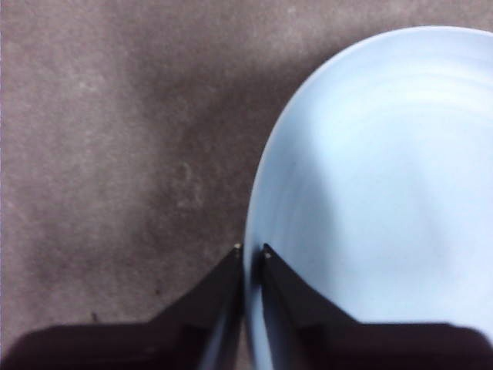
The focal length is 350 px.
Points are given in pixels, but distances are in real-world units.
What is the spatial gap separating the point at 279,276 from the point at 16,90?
0.546 ft

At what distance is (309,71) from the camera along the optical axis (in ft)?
0.598

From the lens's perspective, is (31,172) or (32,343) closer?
(32,343)

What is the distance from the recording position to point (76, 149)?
0.173 meters

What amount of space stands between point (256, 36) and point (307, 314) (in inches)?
5.93

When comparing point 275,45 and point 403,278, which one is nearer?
point 403,278

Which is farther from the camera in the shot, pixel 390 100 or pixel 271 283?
pixel 390 100

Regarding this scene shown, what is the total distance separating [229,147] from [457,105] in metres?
0.114

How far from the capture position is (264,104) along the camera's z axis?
178mm

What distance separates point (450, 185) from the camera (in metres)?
0.168

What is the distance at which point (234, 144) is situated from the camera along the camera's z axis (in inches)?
6.86

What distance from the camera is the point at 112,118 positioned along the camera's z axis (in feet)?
0.577

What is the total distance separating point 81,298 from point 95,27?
137mm

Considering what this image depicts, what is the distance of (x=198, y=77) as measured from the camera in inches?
7.12

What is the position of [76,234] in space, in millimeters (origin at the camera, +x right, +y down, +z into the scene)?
(-83, 23, 165)

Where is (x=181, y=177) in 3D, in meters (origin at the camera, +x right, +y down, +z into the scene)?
(-0.035, -0.004, 0.171)

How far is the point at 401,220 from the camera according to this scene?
0.539ft
